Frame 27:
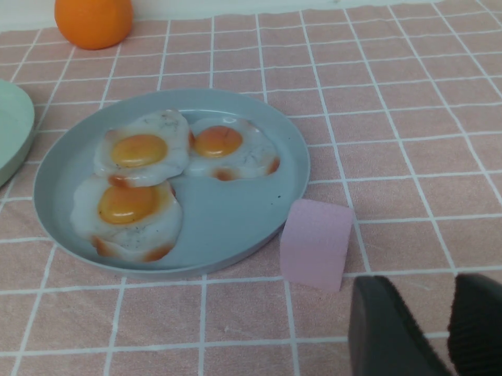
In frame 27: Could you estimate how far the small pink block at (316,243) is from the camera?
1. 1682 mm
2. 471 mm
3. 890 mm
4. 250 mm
4.
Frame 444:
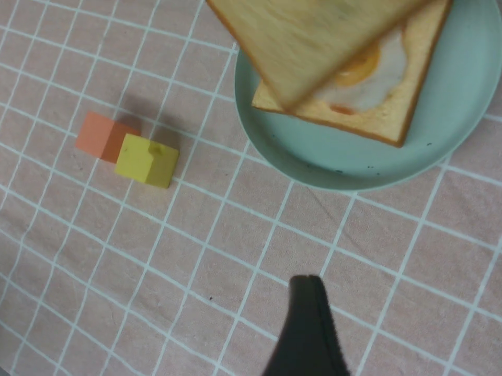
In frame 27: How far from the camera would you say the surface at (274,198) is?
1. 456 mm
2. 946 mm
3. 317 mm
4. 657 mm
3.
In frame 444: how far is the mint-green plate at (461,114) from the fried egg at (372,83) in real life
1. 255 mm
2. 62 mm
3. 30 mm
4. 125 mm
2.
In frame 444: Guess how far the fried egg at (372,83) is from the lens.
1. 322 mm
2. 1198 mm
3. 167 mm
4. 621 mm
1.
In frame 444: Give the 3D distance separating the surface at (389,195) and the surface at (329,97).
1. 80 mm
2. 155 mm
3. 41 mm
1.
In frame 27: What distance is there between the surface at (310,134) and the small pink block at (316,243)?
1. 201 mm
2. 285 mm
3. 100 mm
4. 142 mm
4.
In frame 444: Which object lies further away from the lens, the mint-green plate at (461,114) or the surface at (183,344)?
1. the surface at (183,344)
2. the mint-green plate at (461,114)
1.
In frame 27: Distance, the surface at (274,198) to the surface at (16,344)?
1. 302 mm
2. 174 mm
2.
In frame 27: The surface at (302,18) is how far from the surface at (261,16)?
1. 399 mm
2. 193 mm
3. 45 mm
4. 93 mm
3.
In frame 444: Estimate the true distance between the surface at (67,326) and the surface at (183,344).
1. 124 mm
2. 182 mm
1.
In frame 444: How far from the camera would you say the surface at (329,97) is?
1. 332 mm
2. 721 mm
1.
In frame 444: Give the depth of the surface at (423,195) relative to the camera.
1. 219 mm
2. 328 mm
2.
